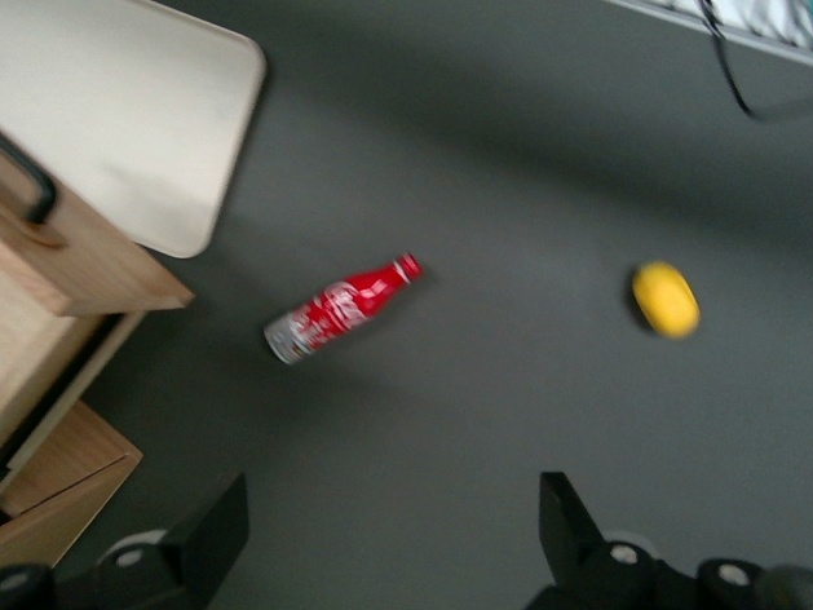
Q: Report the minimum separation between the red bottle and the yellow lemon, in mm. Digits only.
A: 239
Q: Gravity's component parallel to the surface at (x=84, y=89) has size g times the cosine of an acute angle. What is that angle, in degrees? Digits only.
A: 90
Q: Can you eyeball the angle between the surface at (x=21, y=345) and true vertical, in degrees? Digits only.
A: 81
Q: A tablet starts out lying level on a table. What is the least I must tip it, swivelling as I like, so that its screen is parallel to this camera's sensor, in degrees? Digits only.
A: 7
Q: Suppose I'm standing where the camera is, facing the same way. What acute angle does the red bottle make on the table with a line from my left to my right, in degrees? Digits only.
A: 30
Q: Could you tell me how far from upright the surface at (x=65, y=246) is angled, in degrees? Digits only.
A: 3
